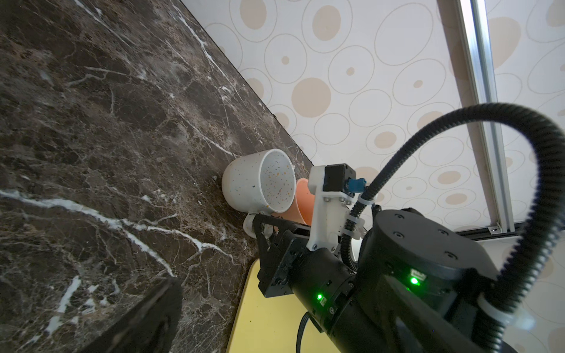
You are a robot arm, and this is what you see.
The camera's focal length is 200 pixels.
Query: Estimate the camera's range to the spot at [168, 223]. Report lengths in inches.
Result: ~10.0 inches
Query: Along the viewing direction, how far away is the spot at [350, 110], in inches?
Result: ~21.4 inches
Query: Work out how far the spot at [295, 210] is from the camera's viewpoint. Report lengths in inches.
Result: ~12.7 inches
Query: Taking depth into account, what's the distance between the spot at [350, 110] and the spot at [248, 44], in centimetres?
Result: ~30.7 centimetres
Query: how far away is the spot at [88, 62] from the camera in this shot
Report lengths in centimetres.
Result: ~24.1 centimetres
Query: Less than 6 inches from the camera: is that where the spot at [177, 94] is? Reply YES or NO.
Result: NO
